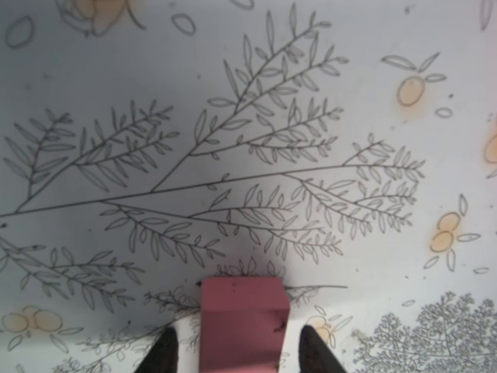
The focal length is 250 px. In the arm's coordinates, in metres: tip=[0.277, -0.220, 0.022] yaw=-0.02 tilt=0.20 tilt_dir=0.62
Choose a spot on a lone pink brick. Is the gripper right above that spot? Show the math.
Lone pink brick: at (239, 360)
Spot straight below the gripper: (235, 337)
Error right in the picture ~ 0.000 m
Error up in the picture ~ 0.000 m
Picture right, in the arm's axes = (cos(yaw), sin(yaw)) = (cos(-0.02), sin(-0.02)) = (1.000, -0.020)
Picture up, in the arm's axes = (-sin(yaw), cos(yaw)) = (0.020, 1.000)
Move = error right * picture right + error up * picture up = 0.000 * (1.000, -0.020) + 0.000 * (0.020, 1.000) = (0.000, 0.000) m
Goal = tip + move = (0.277, -0.220) + (0.000, 0.000) = (0.277, -0.220) m
Distance to move = sqrt(0.000**2 + 0.000**2) = 0.000 m
Lined up (within 0.02 m)? 0.000 < 0.02, so yes
